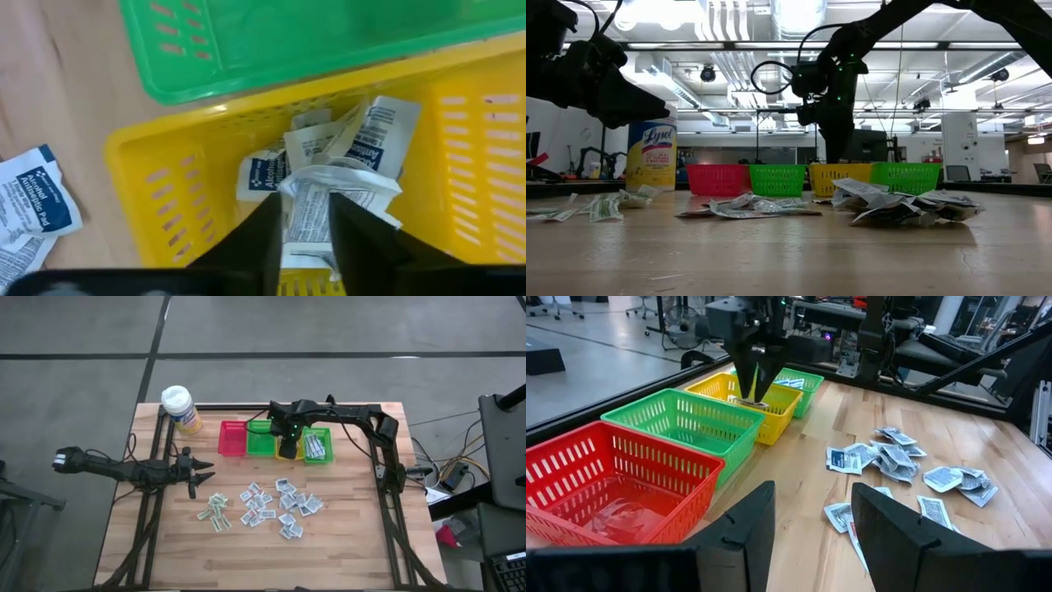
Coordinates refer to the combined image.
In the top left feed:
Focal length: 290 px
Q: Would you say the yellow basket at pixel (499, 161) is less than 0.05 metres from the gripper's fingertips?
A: nope
